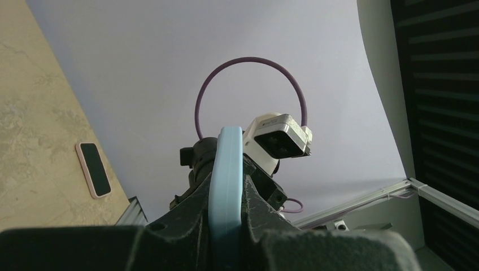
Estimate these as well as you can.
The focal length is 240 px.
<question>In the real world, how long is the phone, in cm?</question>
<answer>15.1 cm.</answer>
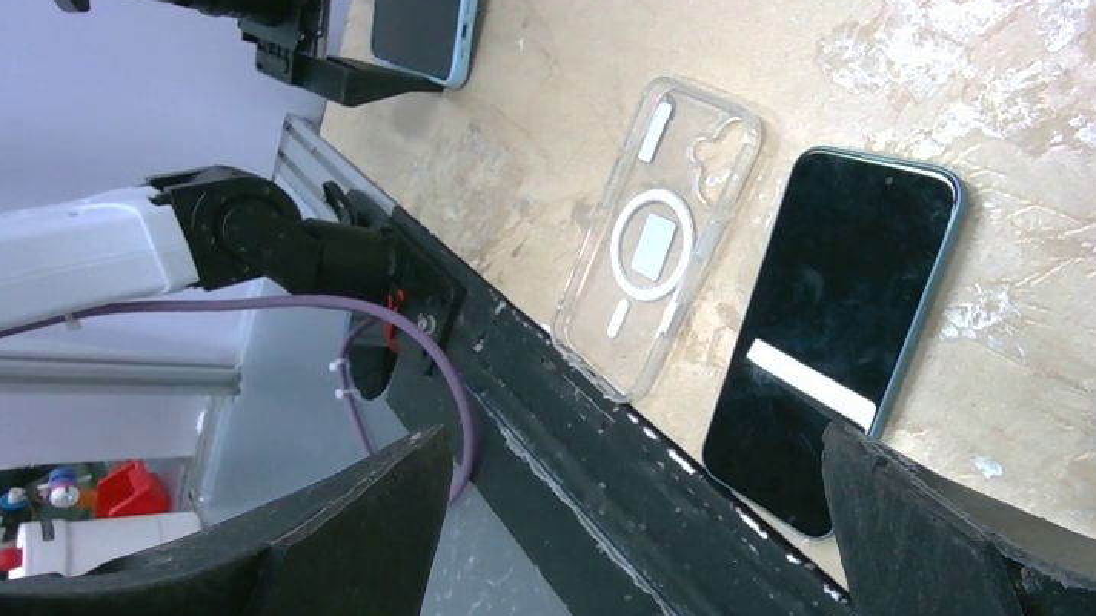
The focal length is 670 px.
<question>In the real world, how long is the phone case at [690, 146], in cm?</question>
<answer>15.4 cm.</answer>
